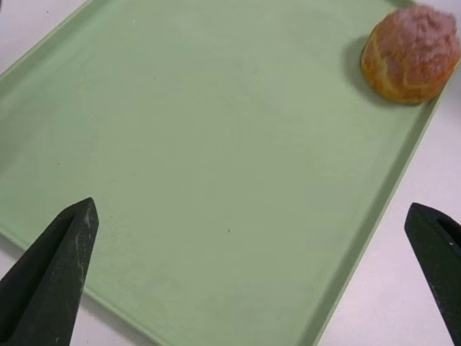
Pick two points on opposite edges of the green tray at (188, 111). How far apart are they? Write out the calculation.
True span ≈ 27.1 cm
Opposite edges: (65, 20), (371, 232)
Span in pixels = sqrt((371 - 65)^2 + (232 - 20)^2) = 372 px
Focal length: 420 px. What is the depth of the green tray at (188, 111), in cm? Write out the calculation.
Depth = focal length * true span / span in pixels = 420 * 27.1 / 372 = 30.6 cm
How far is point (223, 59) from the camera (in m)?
0.331
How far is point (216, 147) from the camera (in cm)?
30.6
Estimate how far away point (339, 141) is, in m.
0.332
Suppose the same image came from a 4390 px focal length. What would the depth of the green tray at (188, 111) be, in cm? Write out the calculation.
Depth = focal length * true span / span in pixels = 4390 * 27.1 / 372 = 319.8 cm
